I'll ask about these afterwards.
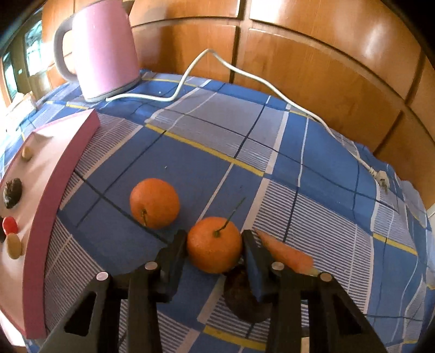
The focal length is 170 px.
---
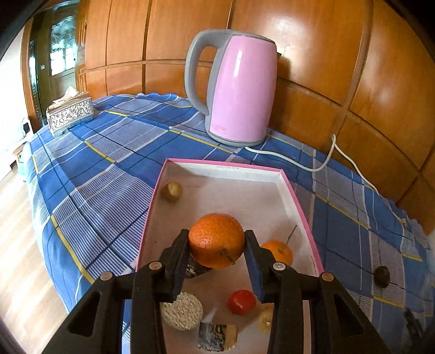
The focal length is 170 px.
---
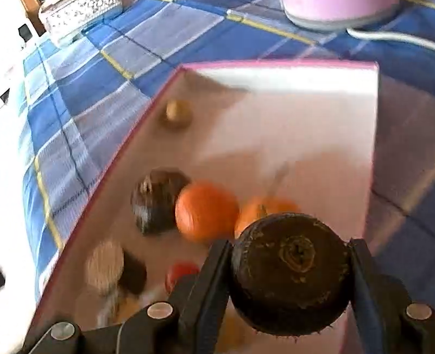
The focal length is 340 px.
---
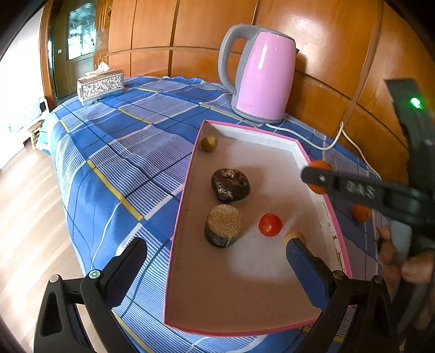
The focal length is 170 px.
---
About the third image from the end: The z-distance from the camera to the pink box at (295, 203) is 0.214 metres.
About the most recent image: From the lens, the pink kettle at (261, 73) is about 0.298 metres away.
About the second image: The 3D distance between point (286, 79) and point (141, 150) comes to 0.420 metres.
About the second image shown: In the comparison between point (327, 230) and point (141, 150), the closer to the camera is point (327, 230).
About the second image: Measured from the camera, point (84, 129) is 0.363 metres away.
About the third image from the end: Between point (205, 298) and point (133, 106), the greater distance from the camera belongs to point (133, 106).
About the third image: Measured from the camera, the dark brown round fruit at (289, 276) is 0.096 metres away.
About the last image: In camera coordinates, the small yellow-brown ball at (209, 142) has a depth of 0.248 metres.
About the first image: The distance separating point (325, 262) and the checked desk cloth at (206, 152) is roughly 0.173 metres.
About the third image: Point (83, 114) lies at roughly 0.392 metres from the camera.
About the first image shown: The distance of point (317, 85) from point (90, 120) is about 0.402 metres.
